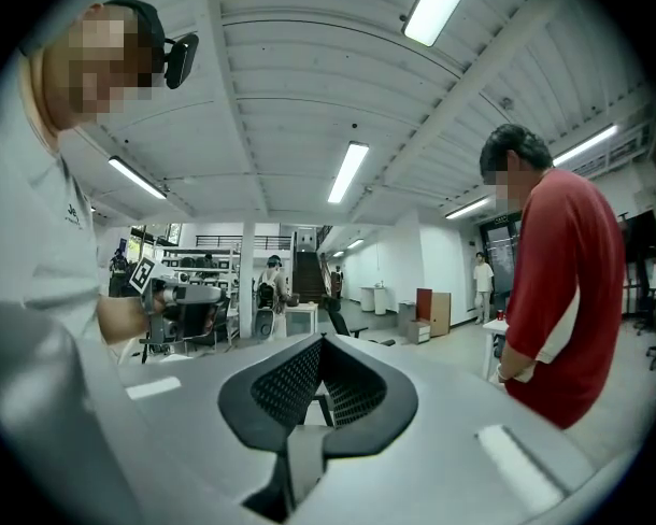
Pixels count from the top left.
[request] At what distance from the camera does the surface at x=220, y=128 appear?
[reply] ~1.30 metres
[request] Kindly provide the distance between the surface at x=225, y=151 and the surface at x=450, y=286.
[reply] ~4.91 metres
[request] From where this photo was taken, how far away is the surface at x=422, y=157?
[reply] ~1.89 metres
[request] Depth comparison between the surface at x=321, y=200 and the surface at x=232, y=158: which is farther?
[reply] The surface at x=321, y=200
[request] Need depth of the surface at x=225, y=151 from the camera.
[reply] ~1.66 metres
